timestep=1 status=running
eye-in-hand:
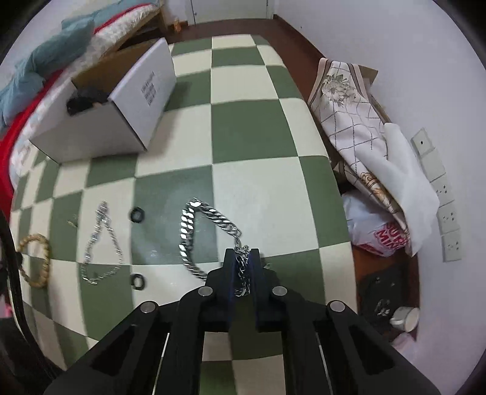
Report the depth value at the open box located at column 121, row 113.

Maybe 0.110 meters.

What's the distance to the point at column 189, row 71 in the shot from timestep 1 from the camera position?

Its depth is about 0.207 meters.

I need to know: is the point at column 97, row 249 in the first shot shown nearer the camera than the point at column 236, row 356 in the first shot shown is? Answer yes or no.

No.

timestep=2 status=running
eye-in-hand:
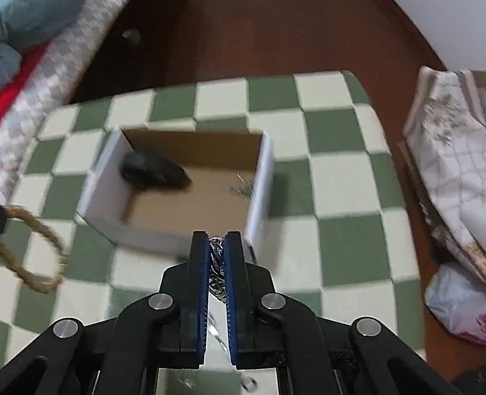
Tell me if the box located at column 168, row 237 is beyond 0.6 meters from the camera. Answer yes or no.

No.

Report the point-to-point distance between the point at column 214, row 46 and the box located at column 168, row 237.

Around 1.210 meters, point to point.

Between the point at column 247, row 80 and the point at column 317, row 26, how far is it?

It's about 1.056 meters.

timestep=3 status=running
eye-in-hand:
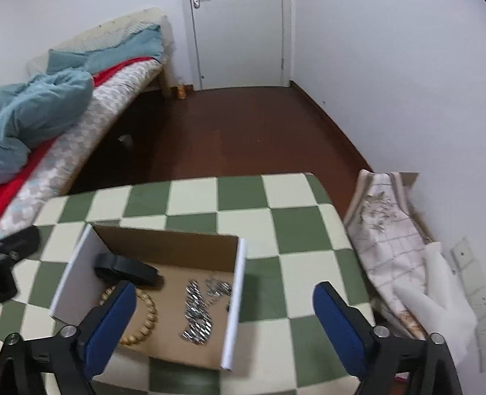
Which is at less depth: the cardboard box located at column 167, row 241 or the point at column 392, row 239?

That would be the cardboard box located at column 167, row 241.

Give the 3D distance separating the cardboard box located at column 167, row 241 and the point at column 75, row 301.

They're about 0.129 meters apart.

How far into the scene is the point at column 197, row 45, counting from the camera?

The depth is 1.709 meters.

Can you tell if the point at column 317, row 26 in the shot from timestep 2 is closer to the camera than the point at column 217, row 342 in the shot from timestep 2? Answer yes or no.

No.

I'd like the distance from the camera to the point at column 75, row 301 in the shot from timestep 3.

Somewhere near 0.174 meters.

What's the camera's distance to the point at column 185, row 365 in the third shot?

Close to 0.178 meters.

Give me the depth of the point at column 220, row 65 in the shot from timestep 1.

The depth is 0.209 meters.

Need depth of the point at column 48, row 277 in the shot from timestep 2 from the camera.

I'd estimate 0.330 meters.

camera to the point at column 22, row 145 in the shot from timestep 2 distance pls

0.481 meters.

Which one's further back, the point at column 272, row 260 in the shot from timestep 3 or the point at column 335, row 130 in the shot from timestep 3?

I think the point at column 335, row 130 in the shot from timestep 3.

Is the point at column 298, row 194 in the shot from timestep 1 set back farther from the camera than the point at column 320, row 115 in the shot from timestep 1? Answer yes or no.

No.

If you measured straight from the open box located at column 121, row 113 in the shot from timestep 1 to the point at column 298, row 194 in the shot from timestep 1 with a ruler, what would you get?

Looks like 0.157 meters.

